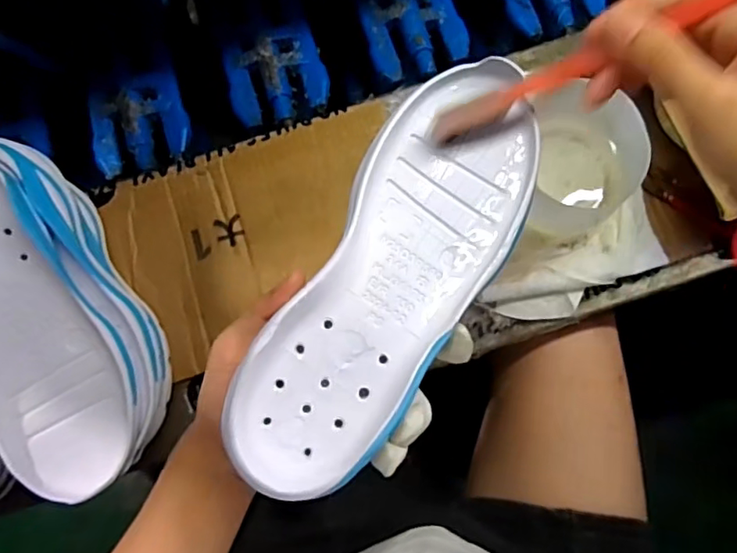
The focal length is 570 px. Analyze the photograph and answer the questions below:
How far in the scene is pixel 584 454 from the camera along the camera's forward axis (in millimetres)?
473

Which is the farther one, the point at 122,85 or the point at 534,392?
the point at 122,85

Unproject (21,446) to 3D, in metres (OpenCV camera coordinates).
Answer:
(-0.227, 0.111, 0.397)

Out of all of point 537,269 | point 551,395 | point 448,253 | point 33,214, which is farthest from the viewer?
point 551,395

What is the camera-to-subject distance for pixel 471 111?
29.2 centimetres

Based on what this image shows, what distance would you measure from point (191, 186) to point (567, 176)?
0.319 meters

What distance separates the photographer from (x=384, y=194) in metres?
0.303

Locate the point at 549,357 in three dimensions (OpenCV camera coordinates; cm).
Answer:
(15.8, 6.9, 48.5)

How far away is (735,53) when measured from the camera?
0.221 meters

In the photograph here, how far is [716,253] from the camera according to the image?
1.456 ft

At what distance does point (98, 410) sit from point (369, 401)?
228 mm

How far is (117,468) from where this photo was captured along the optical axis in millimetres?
402

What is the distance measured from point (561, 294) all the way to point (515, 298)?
0.122 feet

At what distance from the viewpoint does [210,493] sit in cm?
32.5

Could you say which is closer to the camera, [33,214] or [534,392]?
[33,214]

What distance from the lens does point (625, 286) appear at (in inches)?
17.67

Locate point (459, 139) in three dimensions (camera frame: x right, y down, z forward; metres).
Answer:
(0.051, -0.075, 0.305)

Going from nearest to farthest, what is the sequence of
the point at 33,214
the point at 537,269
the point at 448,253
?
1. the point at 448,253
2. the point at 33,214
3. the point at 537,269

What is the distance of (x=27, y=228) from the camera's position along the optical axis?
0.375 meters

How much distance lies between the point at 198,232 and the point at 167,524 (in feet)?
0.782

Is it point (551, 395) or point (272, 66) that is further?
point (272, 66)

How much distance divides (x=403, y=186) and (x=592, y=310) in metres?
0.230

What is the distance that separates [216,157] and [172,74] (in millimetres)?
137
